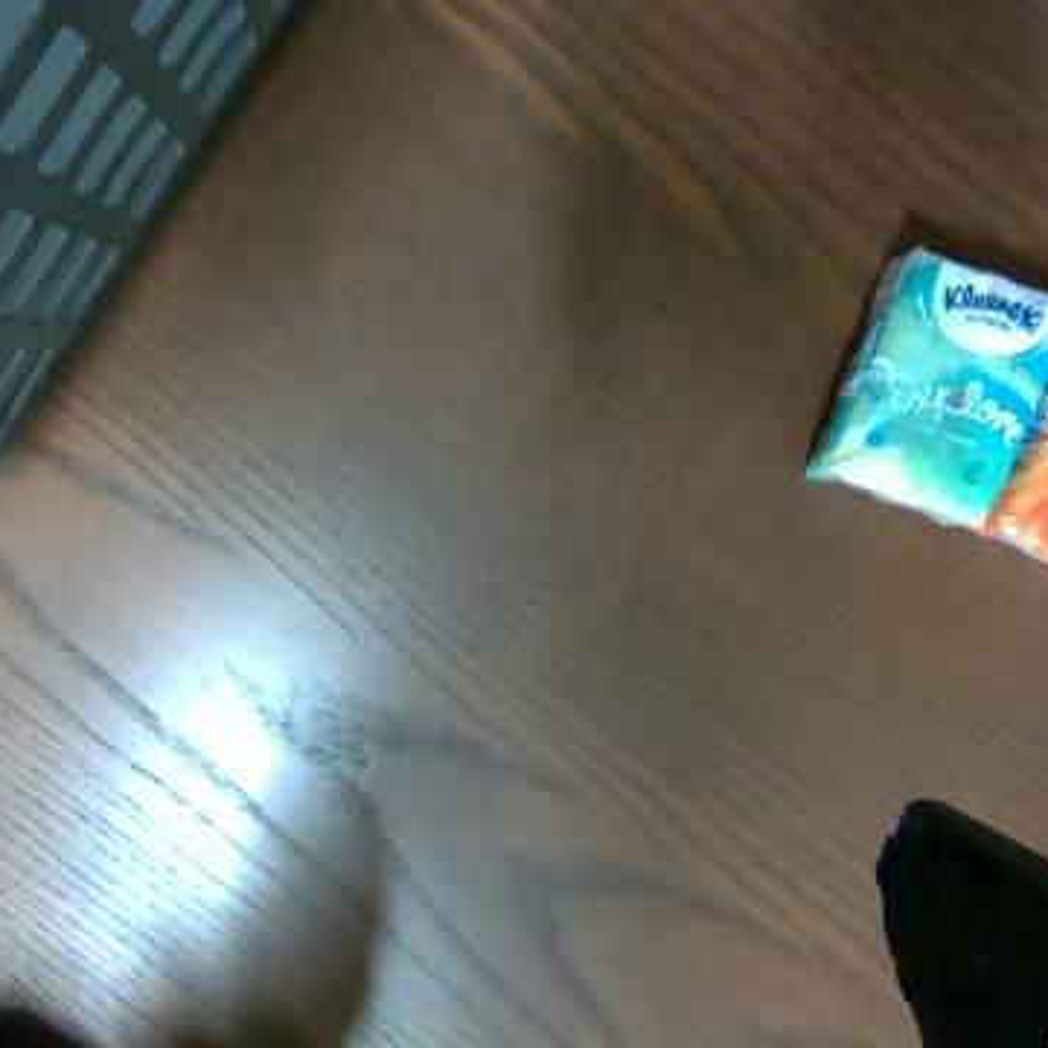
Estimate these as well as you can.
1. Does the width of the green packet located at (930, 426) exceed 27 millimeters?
Yes.
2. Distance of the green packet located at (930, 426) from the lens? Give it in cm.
28.4 centimeters.
